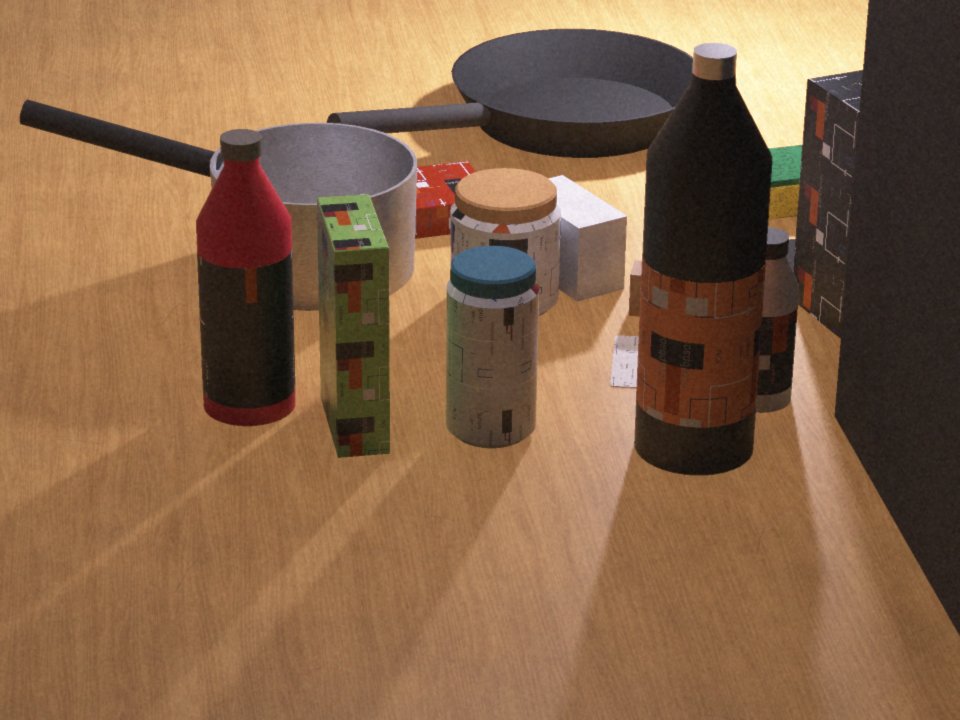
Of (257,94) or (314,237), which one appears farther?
(257,94)

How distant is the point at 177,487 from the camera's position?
6.308ft

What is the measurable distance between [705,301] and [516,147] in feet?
2.054

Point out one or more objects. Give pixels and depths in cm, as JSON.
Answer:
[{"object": "box", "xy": [354, 325], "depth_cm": 191.4}, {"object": "bottle", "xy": [703, 276], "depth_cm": 187.1}]

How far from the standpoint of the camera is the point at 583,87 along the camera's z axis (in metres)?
2.601

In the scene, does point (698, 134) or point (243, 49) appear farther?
point (243, 49)

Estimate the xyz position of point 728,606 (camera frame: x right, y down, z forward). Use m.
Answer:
(0.166, 0.164, 1.791)

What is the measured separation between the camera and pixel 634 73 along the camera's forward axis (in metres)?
2.608

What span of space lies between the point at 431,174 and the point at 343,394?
456 millimetres

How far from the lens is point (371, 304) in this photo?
1909mm

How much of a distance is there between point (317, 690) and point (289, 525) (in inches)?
8.01

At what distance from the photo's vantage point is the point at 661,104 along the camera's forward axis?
2.565 metres

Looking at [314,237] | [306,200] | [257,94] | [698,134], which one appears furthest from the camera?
[257,94]

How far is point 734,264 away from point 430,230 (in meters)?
0.483

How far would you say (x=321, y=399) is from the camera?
203.8 cm

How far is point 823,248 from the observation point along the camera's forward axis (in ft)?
7.014

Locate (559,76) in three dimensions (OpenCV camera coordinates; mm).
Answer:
(78, -277, 2623)

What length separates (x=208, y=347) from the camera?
198.7 cm
